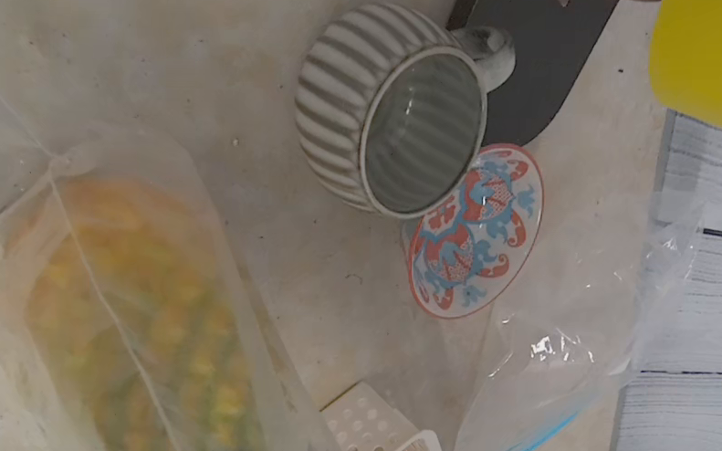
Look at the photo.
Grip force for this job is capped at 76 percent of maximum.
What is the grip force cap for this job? 76 percent of maximum
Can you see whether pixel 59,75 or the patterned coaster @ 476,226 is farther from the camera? patterned coaster @ 476,226
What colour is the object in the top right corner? Bright yellow
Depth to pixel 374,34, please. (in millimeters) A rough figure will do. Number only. 340
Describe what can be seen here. A striped ridged mug lies near a colourful patterned disc on a pale mottled surface, with a clear plastic bag, a cloudy bag of something yellow and green, and a white piece with holes around them.
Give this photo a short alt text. A ridged grey mug beside a red and blue patterned round item on a mottled beige surface.
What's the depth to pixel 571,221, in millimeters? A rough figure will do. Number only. 579
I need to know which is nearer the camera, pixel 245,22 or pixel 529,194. pixel 245,22
